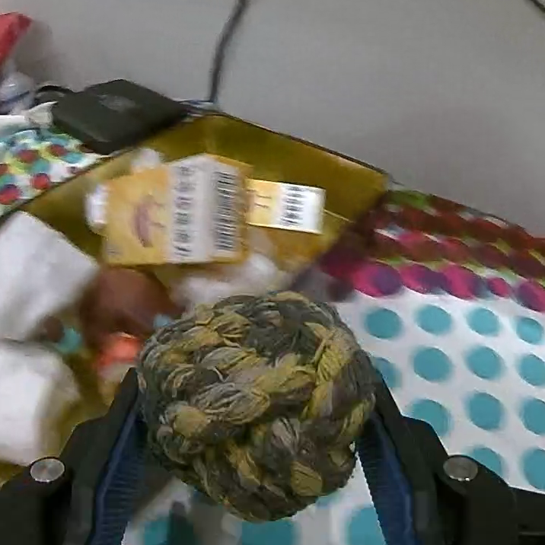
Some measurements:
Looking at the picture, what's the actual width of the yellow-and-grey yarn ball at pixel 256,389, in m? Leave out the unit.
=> 0.046
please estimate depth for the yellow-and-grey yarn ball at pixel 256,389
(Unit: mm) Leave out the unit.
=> 81
